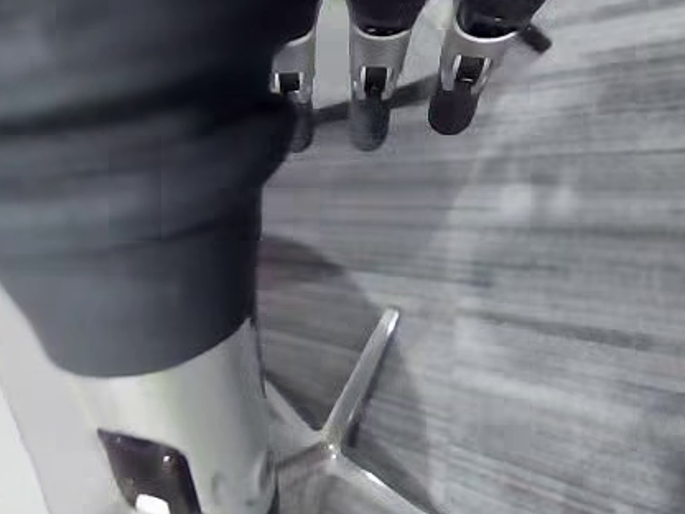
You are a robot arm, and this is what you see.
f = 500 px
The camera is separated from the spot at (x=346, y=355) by seventy-eight centimetres.
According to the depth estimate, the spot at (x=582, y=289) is sixty centimetres from the camera.
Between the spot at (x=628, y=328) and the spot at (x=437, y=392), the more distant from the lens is the spot at (x=437, y=392).
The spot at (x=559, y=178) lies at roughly sixty-one centimetres from the camera.
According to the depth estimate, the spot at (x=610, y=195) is fifty-eight centimetres from the camera.
